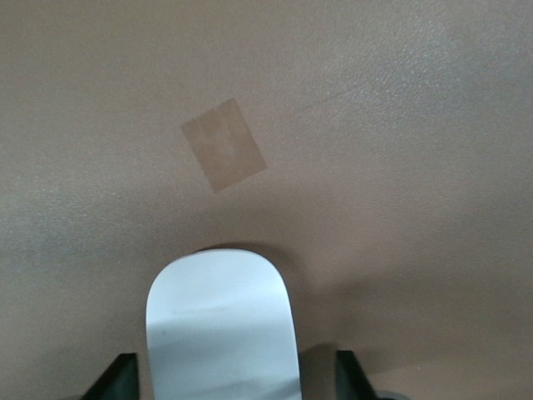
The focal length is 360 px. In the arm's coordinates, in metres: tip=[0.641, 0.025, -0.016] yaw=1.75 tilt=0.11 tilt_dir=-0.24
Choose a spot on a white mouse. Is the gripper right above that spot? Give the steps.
White mouse: at (222, 343)
Where the gripper would land: (238, 361)
Offset right in the picture: about -0.003 m
Offset up in the picture: about 0.021 m
Picture right, in the arm's axes = (cos(yaw), sin(yaw)) = (cos(1.75), sin(1.75)) = (-0.178, 0.984)
Picture up, in the arm's axes = (-sin(yaw), cos(yaw)) = (-0.984, -0.178)
Move = offset right * picture right + offset up * picture up = -0.003 * (-0.178, 0.984) + 0.021 * (-0.984, -0.178) = (-0.020, -0.007) m
Goal = tip + move = (0.641, 0.025) + (-0.020, -0.007) = (0.621, 0.018) m
Distance to move = sqrt((-0.020)^2 + (-0.007)^2) = 0.021 m
Lined up (within 0.02 m)? 0.021 >= 0.02, so no
